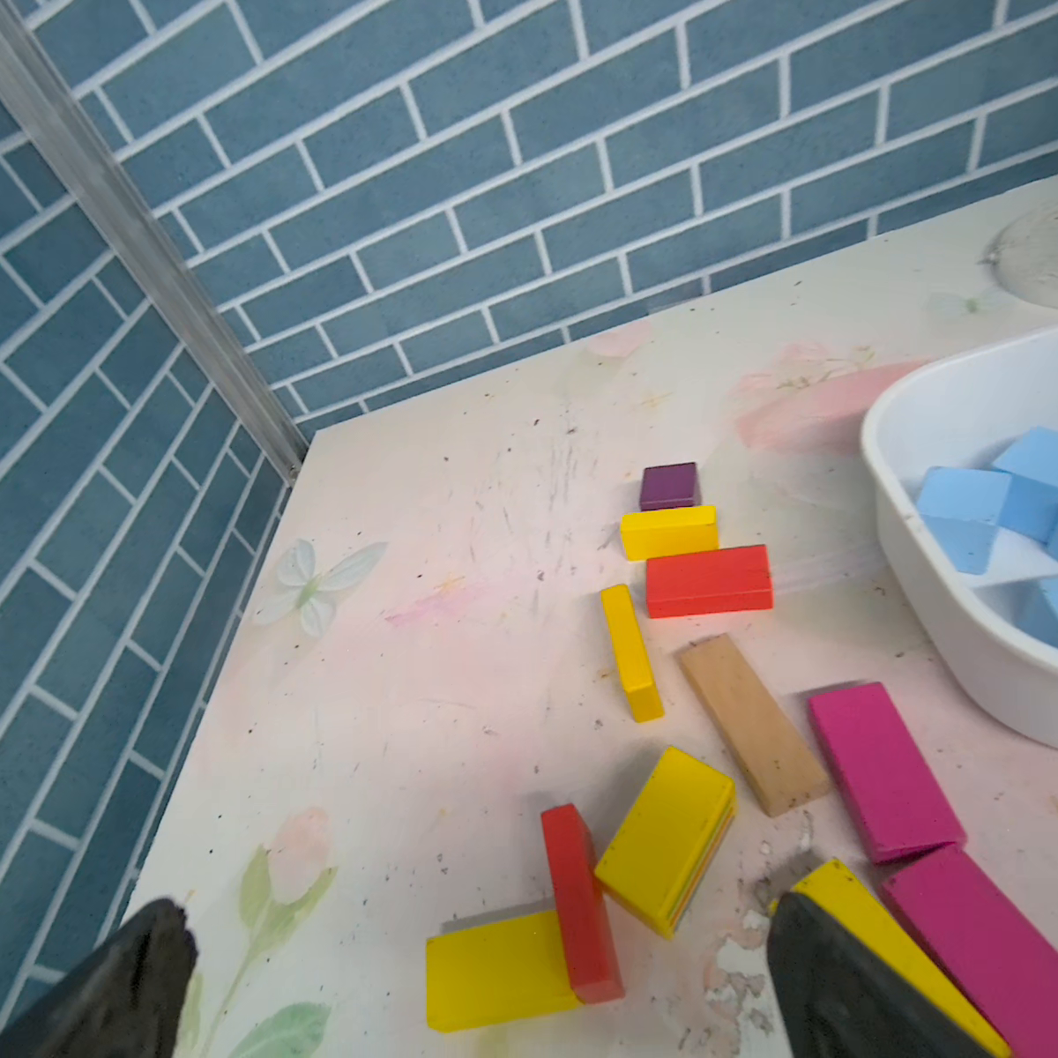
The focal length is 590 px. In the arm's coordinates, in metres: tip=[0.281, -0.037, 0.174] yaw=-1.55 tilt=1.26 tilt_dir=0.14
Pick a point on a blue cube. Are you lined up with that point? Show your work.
Blue cube: at (1054, 460)
Where the gripper would land if it went straight down: (640, 1055)
Offset right in the picture ~ 0.218 m
Offset up in the picture ~ 0.178 m
Picture right, in the arm's axes = (cos(yaw), sin(yaw)) = (cos(-1.55), sin(-1.55)) = (0.021, -1.000)
Picture up, in the arm's axes = (-sin(yaw), cos(yaw)) = (1.000, 0.021)
Move = offset right * picture right + offset up * picture up = 0.218 * (0.021, -1.000) + 0.178 * (1.000, 0.021) = (0.183, -0.214) m
Goal = tip + move = (0.281, -0.037) + (0.183, -0.214) = (0.464, -0.251) m
Length of the move = sqrt(0.183**2 + (-0.214)**2) = 0.282 m
Lined up (within 0.02 m)? 0.282 >= 0.02, so no
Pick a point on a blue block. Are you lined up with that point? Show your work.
Blue block: at (961, 501)
Where the gripper would land if it went straight down: (640, 1055)
Offset right in the picture ~ 0.178 m
Offset up in the picture ~ 0.167 m
Picture right, in the arm's axes = (cos(yaw), sin(yaw)) = (cos(-1.55), sin(-1.55)) = (0.021, -1.000)
Picture up, in the arm's axes = (-sin(yaw), cos(yaw)) = (1.000, 0.021)
Move = offset right * picture right + offset up * picture up = 0.178 * (0.021, -1.000) + 0.167 * (1.000, 0.021) = (0.171, -0.174) m
Goal = tip + move = (0.281, -0.037) + (0.171, -0.174) = (0.452, -0.211) m
Length of the move = sqrt(0.171**2 + (-0.174)**2) = 0.244 m
Lined up (within 0.02 m)? 0.244 >= 0.02, so no
